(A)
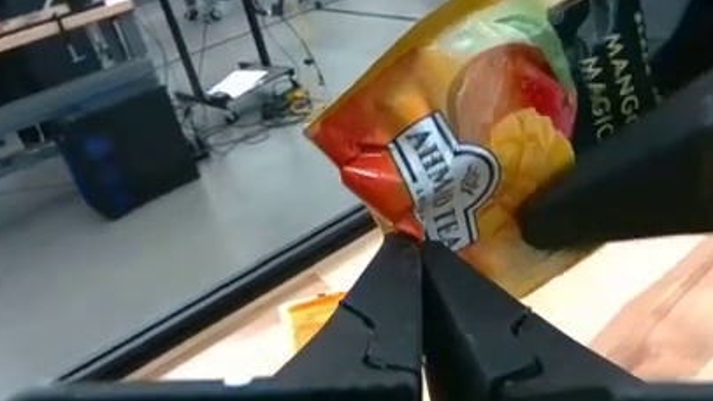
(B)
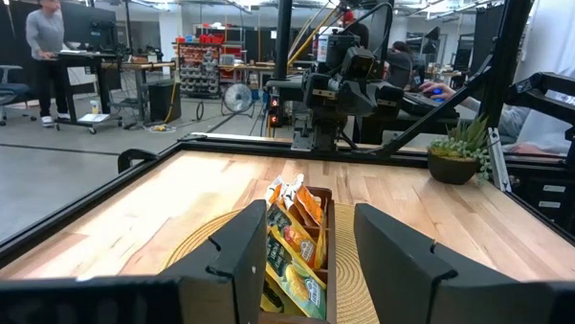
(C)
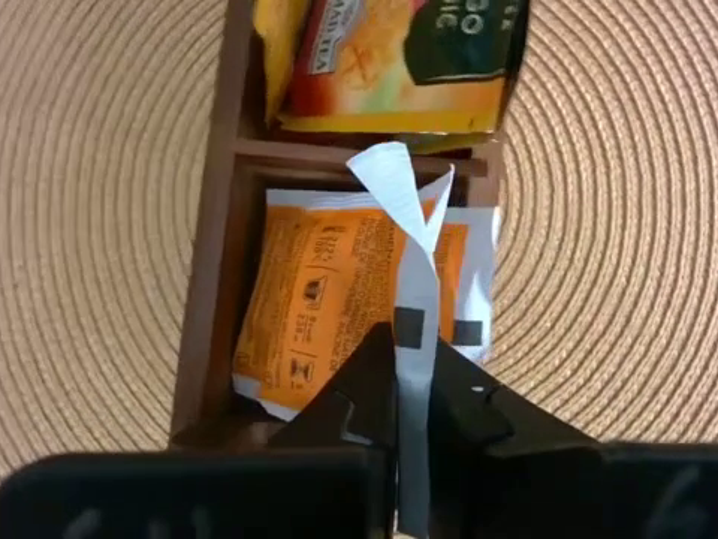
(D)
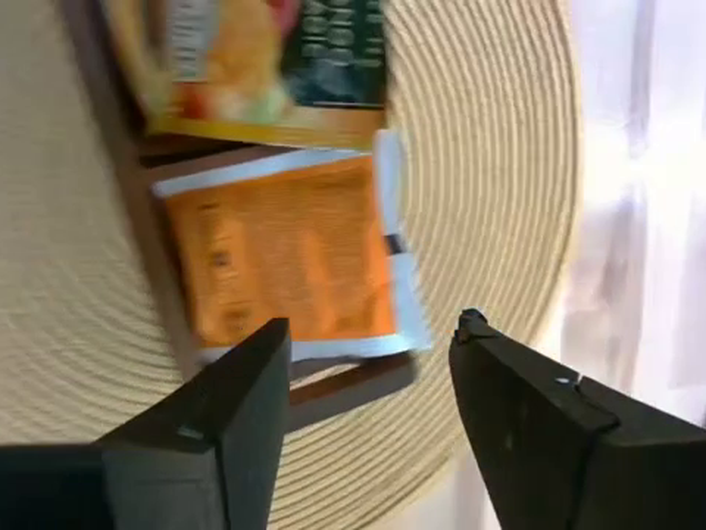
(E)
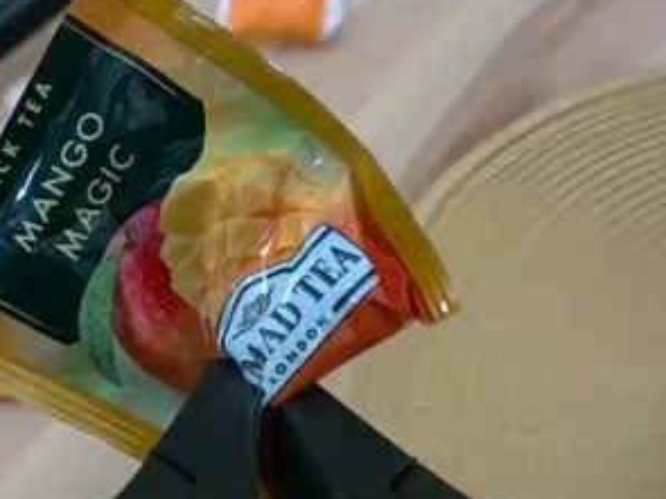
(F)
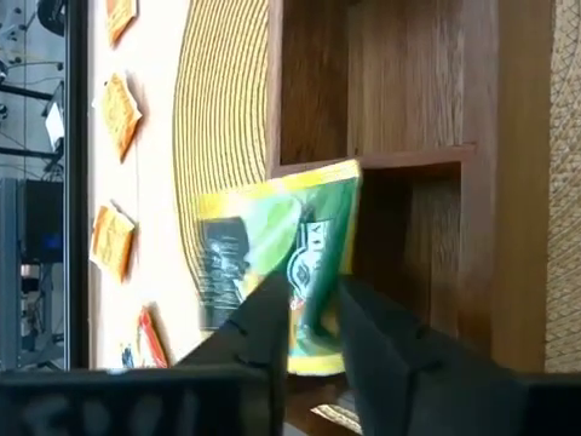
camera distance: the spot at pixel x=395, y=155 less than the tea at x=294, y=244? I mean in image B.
no
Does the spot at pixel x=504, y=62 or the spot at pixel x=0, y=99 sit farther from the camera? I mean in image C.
spot at pixel x=0, y=99
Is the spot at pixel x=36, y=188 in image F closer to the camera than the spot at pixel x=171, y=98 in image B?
yes
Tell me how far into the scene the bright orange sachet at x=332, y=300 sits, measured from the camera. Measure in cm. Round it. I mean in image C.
13
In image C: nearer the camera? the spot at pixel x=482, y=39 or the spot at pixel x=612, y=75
spot at pixel x=482, y=39
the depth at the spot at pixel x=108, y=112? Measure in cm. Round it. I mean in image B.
373
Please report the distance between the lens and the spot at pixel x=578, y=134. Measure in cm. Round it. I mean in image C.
18
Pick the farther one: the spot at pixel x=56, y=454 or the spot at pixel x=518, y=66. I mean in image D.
spot at pixel x=518, y=66
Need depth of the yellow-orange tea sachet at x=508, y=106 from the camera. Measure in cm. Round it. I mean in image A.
12
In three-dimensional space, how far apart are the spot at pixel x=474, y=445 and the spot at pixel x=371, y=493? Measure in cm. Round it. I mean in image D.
17
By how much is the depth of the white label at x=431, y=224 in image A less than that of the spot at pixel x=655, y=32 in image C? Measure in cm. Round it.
6
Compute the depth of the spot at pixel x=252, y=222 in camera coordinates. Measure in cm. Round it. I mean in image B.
9
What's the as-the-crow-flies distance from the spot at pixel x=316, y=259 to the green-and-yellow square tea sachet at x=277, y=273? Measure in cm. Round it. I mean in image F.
1
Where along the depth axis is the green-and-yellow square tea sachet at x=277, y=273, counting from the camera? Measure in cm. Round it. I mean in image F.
11
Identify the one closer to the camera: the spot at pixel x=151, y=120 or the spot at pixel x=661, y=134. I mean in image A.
spot at pixel x=661, y=134
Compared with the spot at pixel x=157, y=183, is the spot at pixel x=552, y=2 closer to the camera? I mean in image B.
no
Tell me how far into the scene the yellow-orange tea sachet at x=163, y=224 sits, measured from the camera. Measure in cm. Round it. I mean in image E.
10
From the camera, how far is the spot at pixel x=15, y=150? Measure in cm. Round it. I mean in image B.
290
